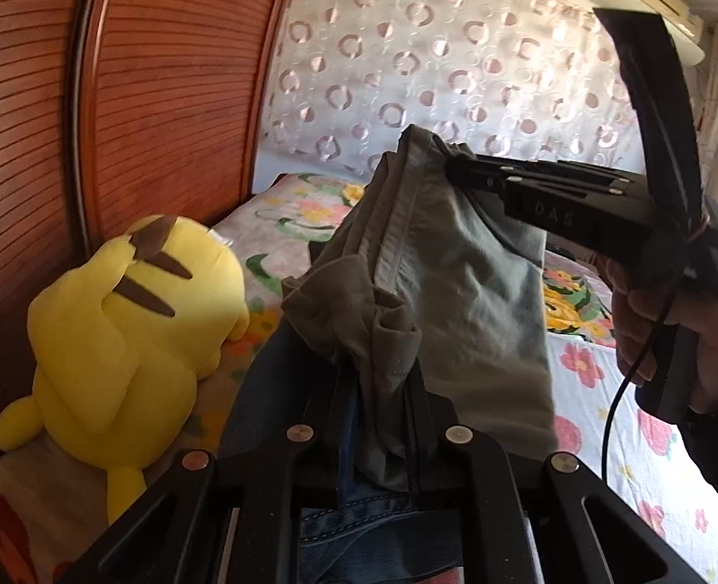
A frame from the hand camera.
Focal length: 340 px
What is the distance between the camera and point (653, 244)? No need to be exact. 4 inches
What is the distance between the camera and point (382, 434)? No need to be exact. 4 inches
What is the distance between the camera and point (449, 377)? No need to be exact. 5 inches
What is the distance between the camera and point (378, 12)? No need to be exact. 54 inches
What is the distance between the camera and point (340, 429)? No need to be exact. 3 inches
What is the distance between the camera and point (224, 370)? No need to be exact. 18 inches
